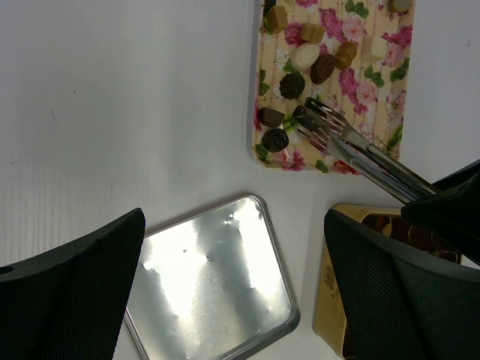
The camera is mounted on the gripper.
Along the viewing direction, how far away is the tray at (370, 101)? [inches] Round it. 15
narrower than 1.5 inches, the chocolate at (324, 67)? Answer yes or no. yes
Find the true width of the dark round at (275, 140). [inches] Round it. 1
